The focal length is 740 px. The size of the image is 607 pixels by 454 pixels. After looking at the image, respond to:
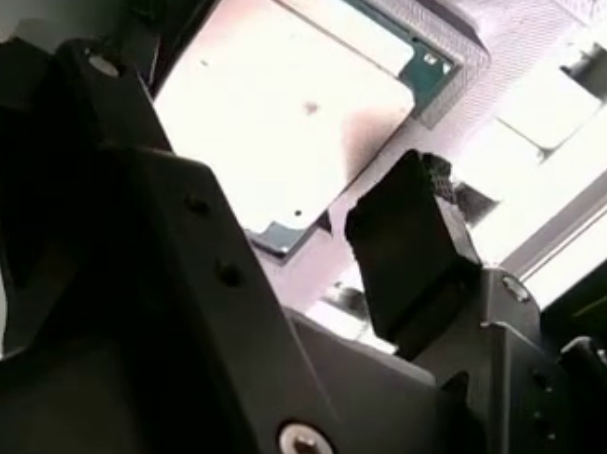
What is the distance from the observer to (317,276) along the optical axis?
7.36 inches

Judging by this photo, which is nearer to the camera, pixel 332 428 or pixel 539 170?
pixel 332 428

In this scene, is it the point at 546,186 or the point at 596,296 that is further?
the point at 596,296

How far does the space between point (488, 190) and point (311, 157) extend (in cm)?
5.3

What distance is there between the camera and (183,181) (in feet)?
0.310

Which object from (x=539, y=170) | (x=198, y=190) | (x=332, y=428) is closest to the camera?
(x=332, y=428)

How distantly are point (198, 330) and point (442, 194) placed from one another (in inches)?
3.38

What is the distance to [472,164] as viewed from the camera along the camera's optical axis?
0.176 metres

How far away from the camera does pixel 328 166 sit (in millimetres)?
152

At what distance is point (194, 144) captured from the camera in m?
0.144

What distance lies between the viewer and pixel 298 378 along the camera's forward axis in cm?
7.7

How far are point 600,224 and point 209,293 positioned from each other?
13.8cm

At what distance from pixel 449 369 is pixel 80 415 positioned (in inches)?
2.34

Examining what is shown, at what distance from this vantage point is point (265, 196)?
15.4 centimetres

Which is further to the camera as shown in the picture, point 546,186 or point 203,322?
point 546,186

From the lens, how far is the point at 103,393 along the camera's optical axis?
0.071 m

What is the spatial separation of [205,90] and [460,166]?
6.7cm

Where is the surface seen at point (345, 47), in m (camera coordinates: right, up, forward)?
(0.007, 0.033, 0.139)

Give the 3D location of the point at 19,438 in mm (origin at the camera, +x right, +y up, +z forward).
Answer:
(-25, -19, 62)

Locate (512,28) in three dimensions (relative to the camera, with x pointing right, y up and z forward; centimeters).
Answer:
(4.1, 3.9, 15.3)

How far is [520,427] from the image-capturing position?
93 mm

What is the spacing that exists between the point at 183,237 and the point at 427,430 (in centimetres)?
3.9

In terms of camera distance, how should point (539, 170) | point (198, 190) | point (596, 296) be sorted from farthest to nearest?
point (596, 296) > point (539, 170) > point (198, 190)
